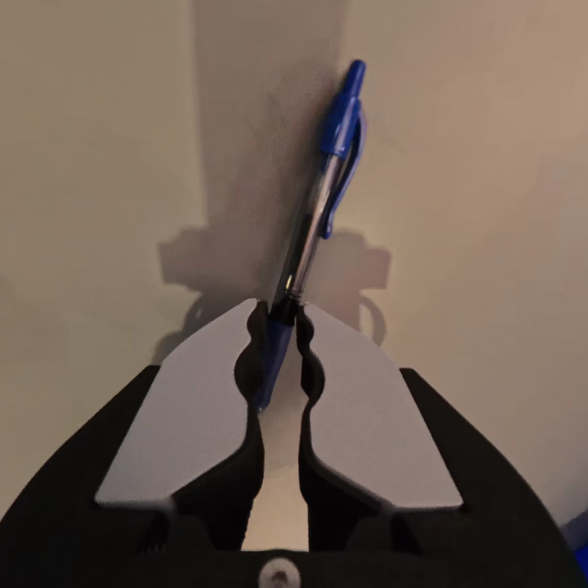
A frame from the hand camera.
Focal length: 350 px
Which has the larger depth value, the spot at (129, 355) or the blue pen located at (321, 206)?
spot at (129, 355)

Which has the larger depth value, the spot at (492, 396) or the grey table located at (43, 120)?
spot at (492, 396)

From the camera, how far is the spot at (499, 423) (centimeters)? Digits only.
18.0

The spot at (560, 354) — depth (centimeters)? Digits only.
16.8

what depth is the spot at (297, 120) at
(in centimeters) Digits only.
13.6

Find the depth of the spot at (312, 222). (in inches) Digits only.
5.1

